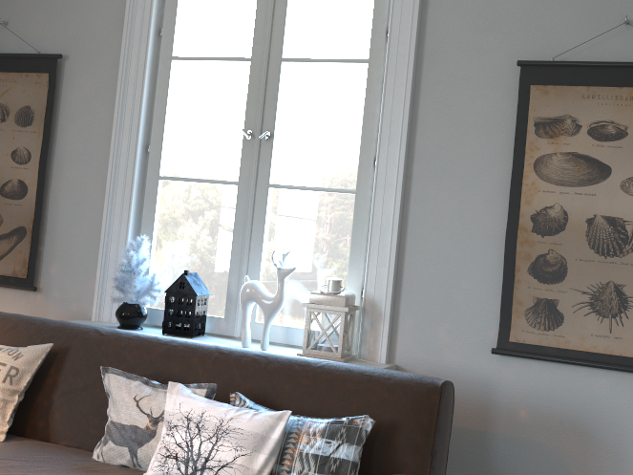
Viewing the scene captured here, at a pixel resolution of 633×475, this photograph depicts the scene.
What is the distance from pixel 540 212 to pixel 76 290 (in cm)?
219

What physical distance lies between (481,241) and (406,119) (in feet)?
1.89

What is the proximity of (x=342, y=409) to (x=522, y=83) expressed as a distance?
1.41 meters

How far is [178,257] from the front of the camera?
3902mm

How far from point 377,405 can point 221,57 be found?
1842 mm

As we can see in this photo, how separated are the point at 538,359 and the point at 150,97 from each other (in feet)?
6.99

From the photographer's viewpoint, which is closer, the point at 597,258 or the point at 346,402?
the point at 346,402

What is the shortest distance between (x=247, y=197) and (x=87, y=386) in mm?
1056

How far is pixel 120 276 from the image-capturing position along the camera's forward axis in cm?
381

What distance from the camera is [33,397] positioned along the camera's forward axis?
3309 mm

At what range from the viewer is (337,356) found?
3.33m

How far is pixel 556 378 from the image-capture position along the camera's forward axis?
315cm

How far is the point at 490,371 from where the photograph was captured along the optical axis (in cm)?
325

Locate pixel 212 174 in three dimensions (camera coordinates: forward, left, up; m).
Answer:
(3.85, 0.47, 0.28)

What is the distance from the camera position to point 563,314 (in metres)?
3.12

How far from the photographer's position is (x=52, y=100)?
4.13 m

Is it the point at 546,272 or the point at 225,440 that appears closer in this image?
the point at 225,440

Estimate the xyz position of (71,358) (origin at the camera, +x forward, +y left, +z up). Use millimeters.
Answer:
(3286, 921, -455)

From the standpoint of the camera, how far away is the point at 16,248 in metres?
4.18

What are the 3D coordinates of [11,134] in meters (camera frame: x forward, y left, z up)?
(4.21, 1.47, 0.50)

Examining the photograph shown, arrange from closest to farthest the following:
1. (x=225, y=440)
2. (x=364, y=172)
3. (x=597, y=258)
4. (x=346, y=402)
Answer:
(x=225, y=440)
(x=346, y=402)
(x=597, y=258)
(x=364, y=172)

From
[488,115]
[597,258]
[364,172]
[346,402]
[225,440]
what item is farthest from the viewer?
[364,172]
